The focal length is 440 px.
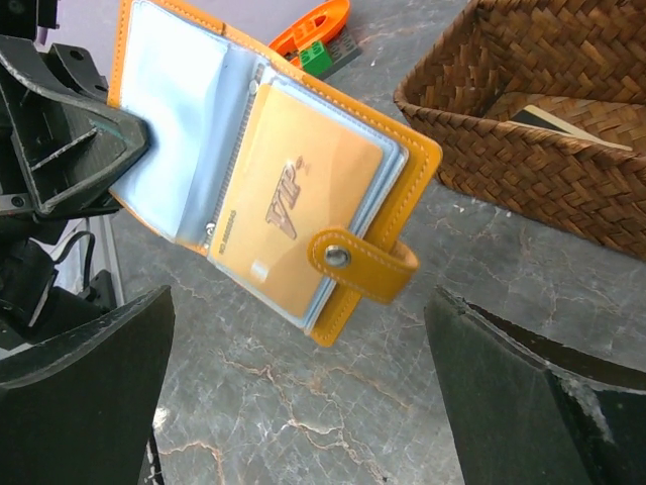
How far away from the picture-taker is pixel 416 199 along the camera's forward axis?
0.488 ft

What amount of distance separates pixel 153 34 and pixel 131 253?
0.413 meters

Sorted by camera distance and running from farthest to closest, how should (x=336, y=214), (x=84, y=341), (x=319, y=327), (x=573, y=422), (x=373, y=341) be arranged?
(x=373, y=341) → (x=319, y=327) → (x=336, y=214) → (x=84, y=341) → (x=573, y=422)

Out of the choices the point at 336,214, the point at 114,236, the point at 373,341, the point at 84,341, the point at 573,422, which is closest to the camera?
the point at 573,422

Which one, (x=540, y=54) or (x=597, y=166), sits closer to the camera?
(x=597, y=166)

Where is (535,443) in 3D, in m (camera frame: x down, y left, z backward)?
(0.036, -0.038, -0.080)

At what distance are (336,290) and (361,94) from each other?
32.3 centimetres

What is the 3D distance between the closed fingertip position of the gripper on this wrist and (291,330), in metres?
0.180

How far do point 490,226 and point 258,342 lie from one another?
0.606 feet

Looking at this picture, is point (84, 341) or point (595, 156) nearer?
point (84, 341)

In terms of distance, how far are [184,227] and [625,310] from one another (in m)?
0.212

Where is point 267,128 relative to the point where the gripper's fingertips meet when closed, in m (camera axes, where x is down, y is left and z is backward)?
(-0.061, 0.013, -0.018)

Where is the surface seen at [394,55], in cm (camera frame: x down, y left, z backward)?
(-19.3, -7.3, -45.3)

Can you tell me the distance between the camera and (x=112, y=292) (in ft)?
1.637

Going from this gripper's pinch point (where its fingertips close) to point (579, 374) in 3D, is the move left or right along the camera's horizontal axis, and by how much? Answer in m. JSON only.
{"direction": "right", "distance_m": 0.052}

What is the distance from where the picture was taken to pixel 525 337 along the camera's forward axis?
98mm

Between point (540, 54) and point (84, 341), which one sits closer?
point (84, 341)

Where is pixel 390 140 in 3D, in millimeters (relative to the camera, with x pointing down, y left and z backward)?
(-33, -22, -145)

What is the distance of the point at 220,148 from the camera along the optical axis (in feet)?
0.591

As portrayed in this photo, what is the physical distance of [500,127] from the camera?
0.214m

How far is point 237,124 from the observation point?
0.570 feet

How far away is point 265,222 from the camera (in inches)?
7.06

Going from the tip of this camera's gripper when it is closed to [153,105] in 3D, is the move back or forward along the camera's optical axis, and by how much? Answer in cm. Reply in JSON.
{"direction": "forward", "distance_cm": 4.0}

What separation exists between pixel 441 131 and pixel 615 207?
9.7 centimetres

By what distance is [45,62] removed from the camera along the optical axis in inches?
9.55

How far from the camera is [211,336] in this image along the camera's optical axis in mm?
367

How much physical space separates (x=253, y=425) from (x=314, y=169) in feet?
0.675
